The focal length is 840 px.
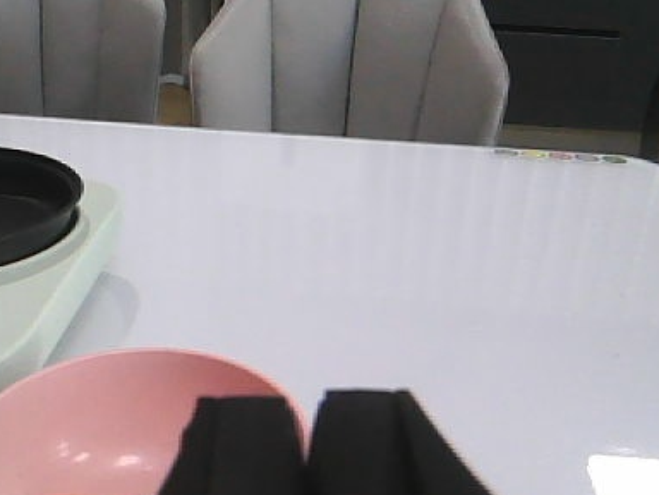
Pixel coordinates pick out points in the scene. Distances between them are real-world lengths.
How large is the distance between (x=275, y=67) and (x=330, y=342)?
0.873m

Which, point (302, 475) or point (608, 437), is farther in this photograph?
point (608, 437)

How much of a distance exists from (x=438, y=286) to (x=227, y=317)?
0.158 meters

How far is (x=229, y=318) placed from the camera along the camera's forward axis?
0.537m

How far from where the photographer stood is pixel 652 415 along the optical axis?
48.0 centimetres

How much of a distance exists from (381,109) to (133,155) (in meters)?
0.600

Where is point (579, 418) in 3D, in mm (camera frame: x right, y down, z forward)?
(135, 92, 470)

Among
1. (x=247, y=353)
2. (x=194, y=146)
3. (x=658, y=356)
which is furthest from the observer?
(x=194, y=146)

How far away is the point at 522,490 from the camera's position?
411 mm

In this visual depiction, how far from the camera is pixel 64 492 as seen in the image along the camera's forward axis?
355mm

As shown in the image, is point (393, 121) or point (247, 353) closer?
point (247, 353)

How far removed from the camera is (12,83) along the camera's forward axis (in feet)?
5.615

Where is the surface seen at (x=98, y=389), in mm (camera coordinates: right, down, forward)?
(-101, 62, 368)

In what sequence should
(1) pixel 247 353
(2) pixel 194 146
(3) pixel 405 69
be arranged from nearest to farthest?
(1) pixel 247 353 → (2) pixel 194 146 → (3) pixel 405 69

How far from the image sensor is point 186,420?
37.9cm

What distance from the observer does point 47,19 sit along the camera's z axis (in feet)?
5.611

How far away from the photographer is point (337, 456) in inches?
3.94

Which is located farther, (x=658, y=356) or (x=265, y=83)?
(x=265, y=83)

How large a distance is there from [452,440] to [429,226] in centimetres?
29.3

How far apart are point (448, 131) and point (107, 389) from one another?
0.963 metres

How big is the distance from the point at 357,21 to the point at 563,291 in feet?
2.726

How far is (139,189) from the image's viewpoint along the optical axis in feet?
2.397

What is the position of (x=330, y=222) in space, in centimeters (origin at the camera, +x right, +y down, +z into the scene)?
(0.1, -2.1, 69.4)
